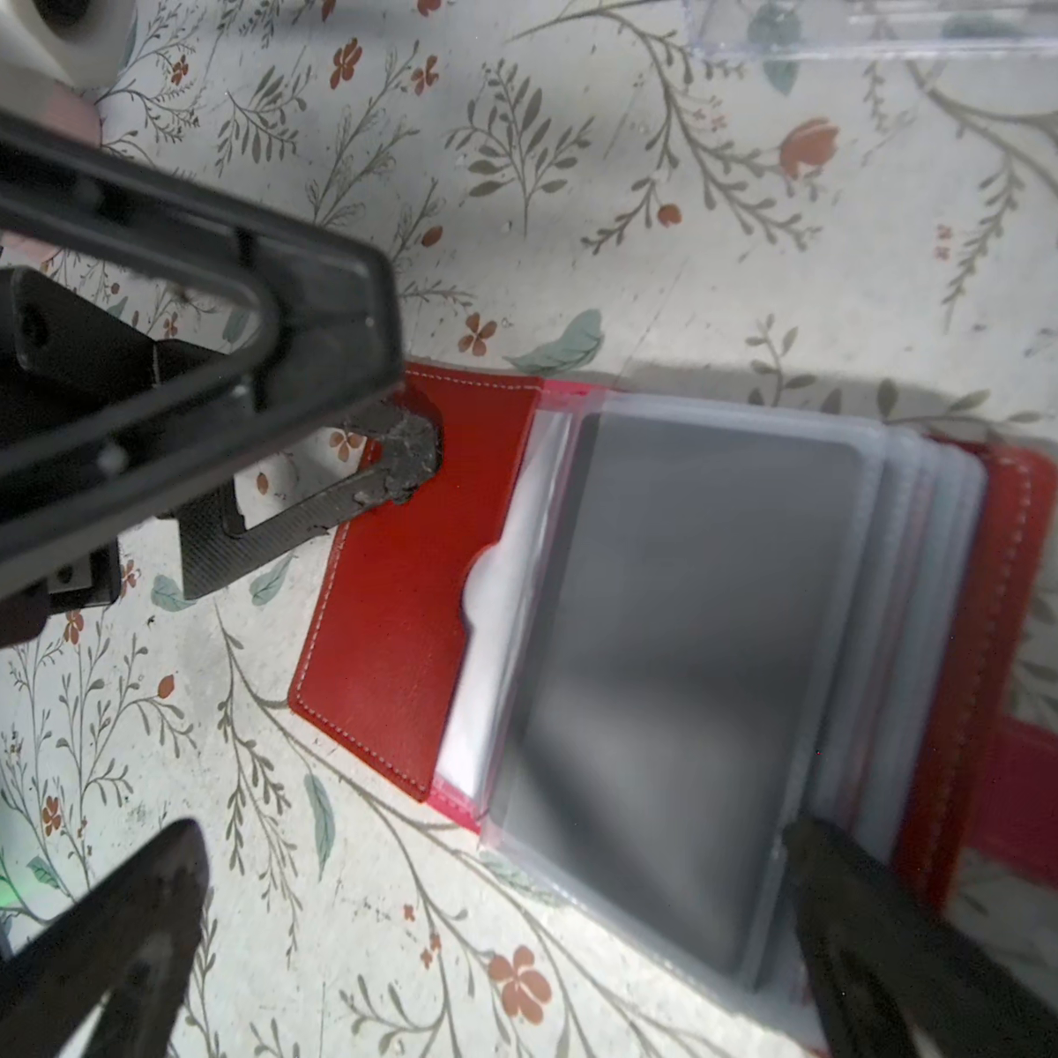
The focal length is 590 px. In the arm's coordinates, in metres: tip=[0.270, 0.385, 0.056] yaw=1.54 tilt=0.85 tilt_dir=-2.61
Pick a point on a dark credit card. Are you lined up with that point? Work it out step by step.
Dark credit card: at (674, 642)
Going straight down, the gripper lands at: (575, 826)
Offset right in the picture: about 0.022 m
Offset up in the picture: about 0.033 m
Picture right, in the arm's axes = (cos(yaw), sin(yaw)) = (cos(1.54), sin(1.54)) = (0.031, 1.000)
Picture up, in the arm's axes = (-sin(yaw), cos(yaw)) = (-1.000, 0.031)
Move = offset right * picture right + offset up * picture up = 0.022 * (0.031, 1.000) + 0.033 * (-1.000, 0.031) = (-0.032, 0.023) m
Goal = tip + move = (0.270, 0.385) + (-0.032, 0.023) = (0.238, 0.408) m
Distance to move = sqrt((-0.032)^2 + 0.023^2) = 0.039 m
Lined up (within 0.02 m)? 0.039 >= 0.02, so no
